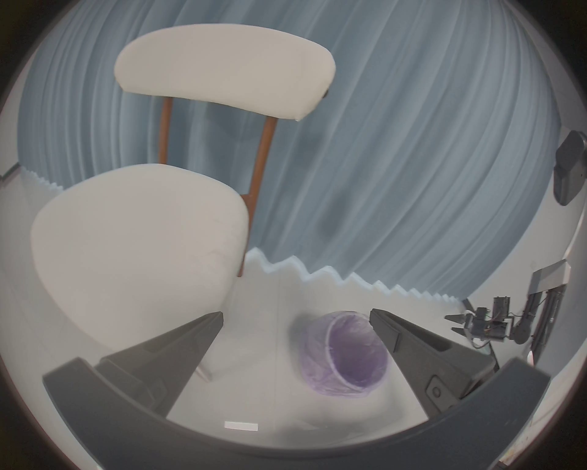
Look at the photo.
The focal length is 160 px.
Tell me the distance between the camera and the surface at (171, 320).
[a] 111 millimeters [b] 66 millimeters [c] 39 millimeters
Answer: [a]
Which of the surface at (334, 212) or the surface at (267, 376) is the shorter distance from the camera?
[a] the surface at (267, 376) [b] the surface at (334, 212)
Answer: [a]
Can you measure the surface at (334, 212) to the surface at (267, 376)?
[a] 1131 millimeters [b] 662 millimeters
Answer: [b]
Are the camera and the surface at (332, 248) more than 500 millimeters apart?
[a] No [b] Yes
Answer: [b]
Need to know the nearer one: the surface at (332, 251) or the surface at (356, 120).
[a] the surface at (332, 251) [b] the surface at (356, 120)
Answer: [b]
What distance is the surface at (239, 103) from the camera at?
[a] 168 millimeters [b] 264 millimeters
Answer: [b]
